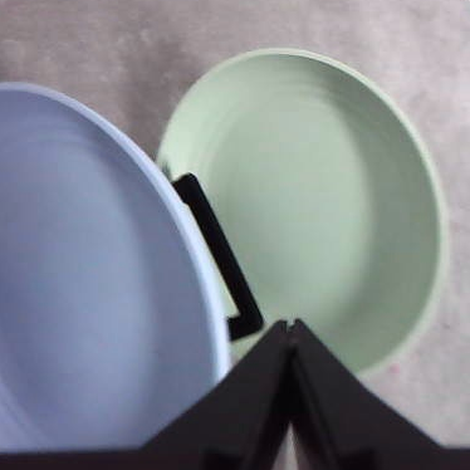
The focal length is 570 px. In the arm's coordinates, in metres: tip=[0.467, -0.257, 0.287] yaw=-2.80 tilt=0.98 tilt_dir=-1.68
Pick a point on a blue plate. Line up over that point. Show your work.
Blue plate: at (40, 273)
Spot straight below the gripper: (30, 463)
Error right in the image ≈ -0.029 m
Error up in the image ≈ 0.073 m
Image right, in the arm's axes = (cos(yaw), sin(yaw)) = (cos(-2.80), sin(-2.80)) = (-0.942, -0.335)
Image up, in the arm's axes = (-sin(yaw), cos(yaw)) = (0.335, -0.942)
Move = error right × image right + error up × image up = -0.029 × (-0.942, -0.335) + 0.073 × (0.335, -0.942) = (0.052, -0.059) m
Goal = tip + move = (0.467, -0.257) + (0.052, -0.059) = (0.519, -0.316) m
Length of the move = √(0.052² + (-0.059)²) = 0.079 m
Lined up before moving (within 0.02 m)? 0.079 ≥ 0.02, so no
